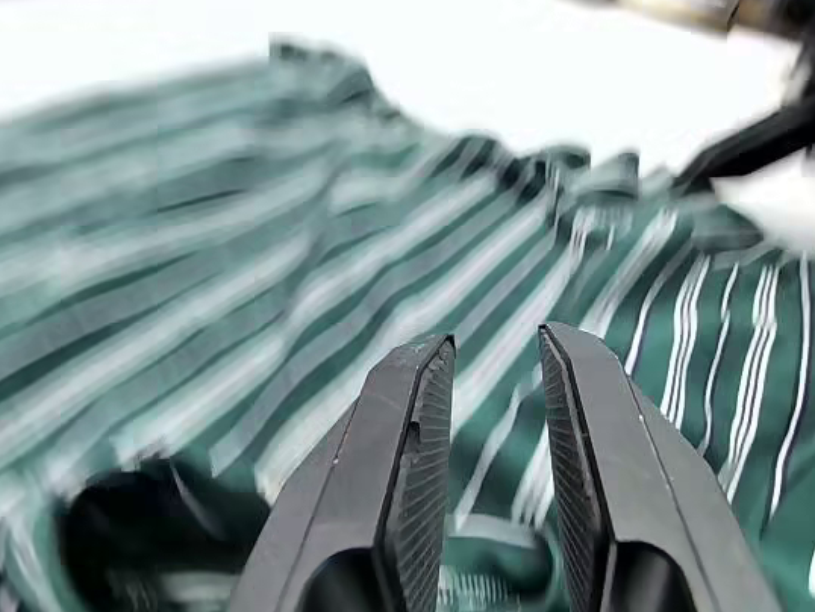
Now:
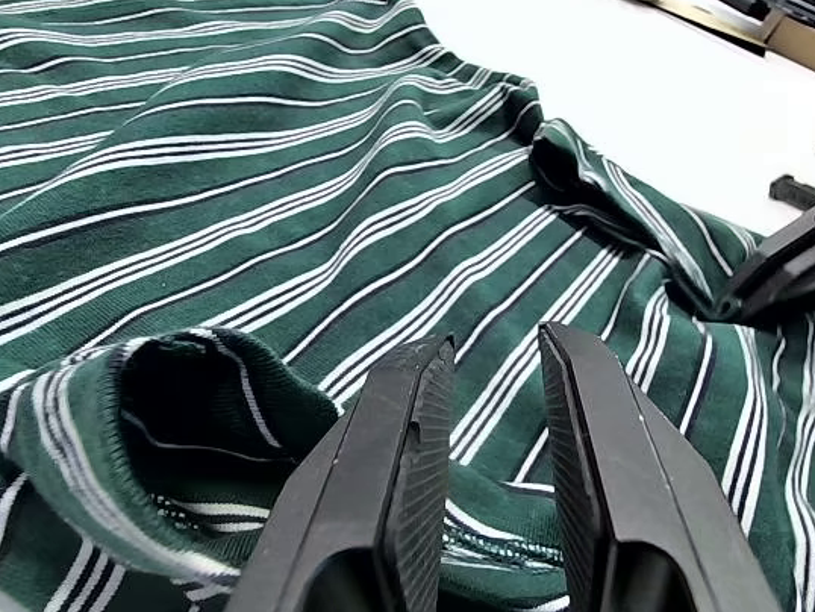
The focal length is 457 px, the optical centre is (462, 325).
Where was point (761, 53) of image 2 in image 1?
[726, 31]
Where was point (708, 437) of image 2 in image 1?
hidden
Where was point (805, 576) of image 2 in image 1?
hidden
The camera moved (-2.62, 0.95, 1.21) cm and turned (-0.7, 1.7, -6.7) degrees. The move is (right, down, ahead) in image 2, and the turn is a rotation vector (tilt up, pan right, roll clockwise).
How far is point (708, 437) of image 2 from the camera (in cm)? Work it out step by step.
In image 1: hidden, so can't triangulate
Estimated depth: about 15.6 cm
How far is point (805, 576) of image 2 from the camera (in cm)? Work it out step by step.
In image 1: hidden, so can't triangulate
Estimated depth: about 12.4 cm
